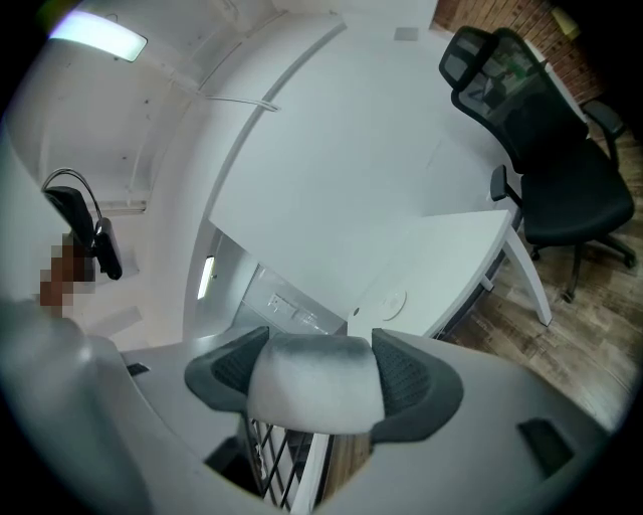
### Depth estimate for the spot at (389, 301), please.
25.6 inches

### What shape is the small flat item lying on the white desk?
It is round, like a disc.

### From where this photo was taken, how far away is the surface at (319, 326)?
152.4 inches

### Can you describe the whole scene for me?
This is a tilted wide-angle view of a room with white walls and a wood-look floor, where a black mesh office chair stands beside a white desk. The gripper's dark jaws sit at the bottom with a pale grey piece between them. On the left there is a curved black and silver object next to a pixelated patch, and a bright light shines above.

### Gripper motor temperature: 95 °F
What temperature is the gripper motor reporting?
The gripper motor is reporting 95 °F.

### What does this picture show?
It shows a fisheye view from a gripper in a white-walled room with a white desk and a black office chair.

